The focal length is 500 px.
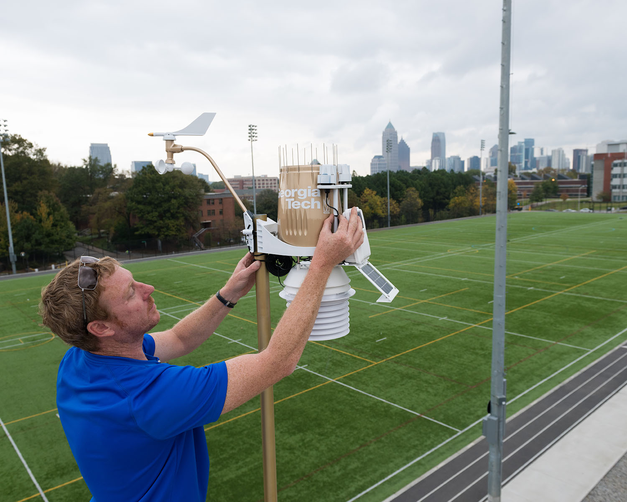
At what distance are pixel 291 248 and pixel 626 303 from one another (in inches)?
1003

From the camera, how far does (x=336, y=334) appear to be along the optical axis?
327 centimetres

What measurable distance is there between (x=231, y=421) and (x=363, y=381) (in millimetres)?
4180

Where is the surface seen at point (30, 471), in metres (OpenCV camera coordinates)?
(-6.36, 4.95, 11.19)

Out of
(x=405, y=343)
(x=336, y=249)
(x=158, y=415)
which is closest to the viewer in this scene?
(x=158, y=415)

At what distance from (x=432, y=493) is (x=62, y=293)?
31.0 ft

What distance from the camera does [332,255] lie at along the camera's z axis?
2.86 meters

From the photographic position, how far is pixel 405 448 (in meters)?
11.5

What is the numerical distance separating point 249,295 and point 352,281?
603 cm

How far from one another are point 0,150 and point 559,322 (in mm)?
34849

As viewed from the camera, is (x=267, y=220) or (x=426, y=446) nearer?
(x=267, y=220)

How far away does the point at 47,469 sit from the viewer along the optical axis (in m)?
11.2

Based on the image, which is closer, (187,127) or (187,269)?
(187,127)

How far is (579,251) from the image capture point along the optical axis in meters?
39.6

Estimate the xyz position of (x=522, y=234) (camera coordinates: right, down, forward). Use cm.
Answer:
(2164, -171, 5153)

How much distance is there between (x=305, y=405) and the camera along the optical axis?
1371 centimetres

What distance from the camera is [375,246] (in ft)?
149

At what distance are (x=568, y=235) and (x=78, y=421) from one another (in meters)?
55.1

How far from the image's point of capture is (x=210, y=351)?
1839cm

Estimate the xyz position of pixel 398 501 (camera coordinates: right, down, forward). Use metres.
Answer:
(1.65, 4.87, 9.67)

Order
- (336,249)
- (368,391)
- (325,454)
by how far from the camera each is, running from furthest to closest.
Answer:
(368,391) > (325,454) > (336,249)

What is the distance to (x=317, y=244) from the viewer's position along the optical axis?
9.86 feet
